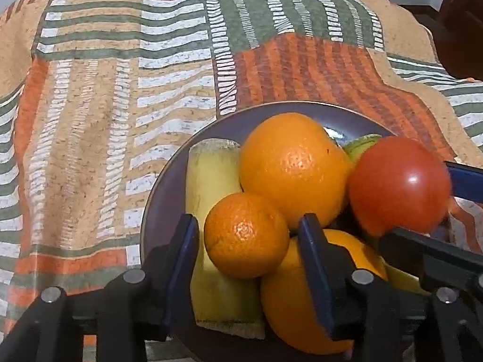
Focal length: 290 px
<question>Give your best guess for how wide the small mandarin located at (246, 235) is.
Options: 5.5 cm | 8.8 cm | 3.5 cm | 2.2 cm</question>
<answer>3.5 cm</answer>
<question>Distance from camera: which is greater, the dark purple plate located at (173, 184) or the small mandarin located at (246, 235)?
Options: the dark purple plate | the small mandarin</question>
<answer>the dark purple plate</answer>
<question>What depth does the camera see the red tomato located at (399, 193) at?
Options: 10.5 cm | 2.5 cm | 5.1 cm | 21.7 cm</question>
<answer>10.5 cm</answer>
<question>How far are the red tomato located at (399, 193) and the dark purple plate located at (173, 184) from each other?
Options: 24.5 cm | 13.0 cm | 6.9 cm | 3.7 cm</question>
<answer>13.0 cm</answer>
